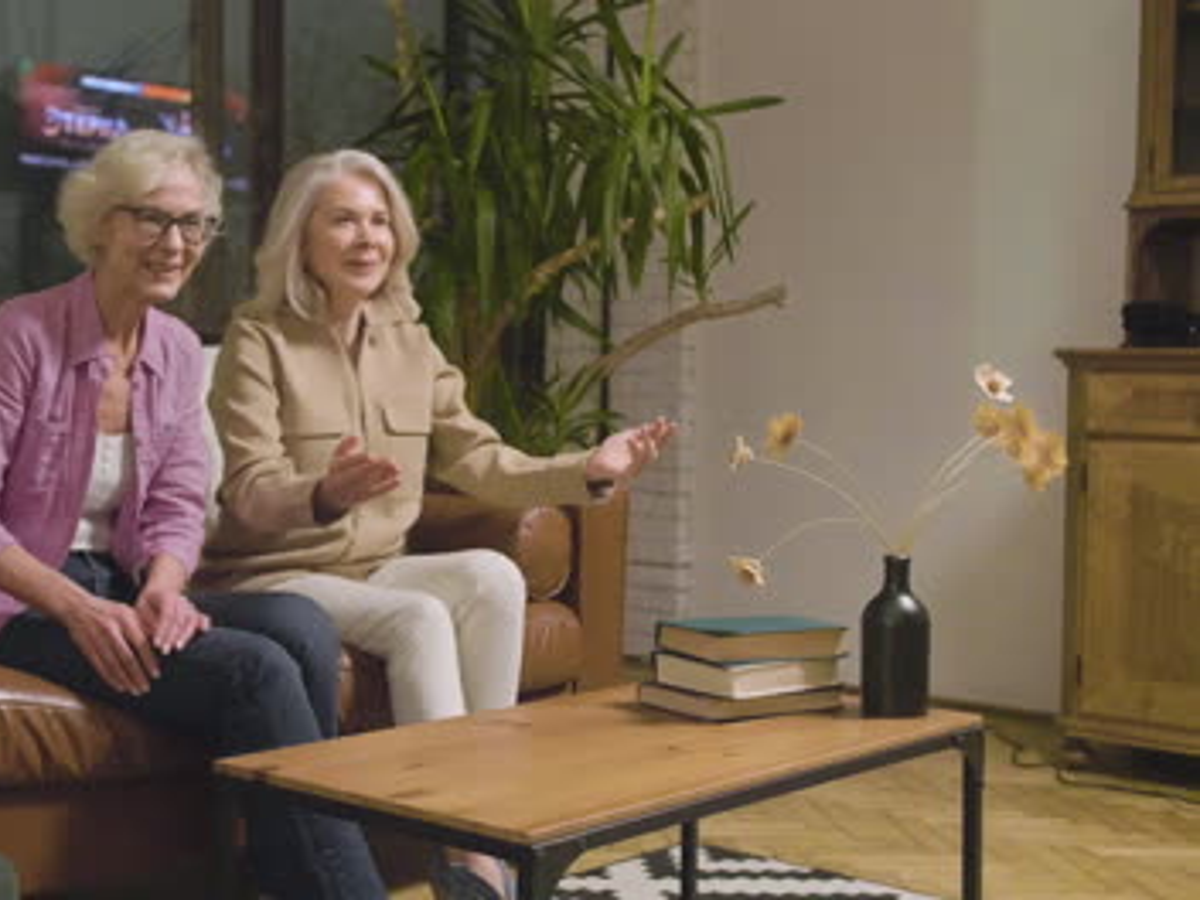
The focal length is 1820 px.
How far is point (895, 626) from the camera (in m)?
2.299
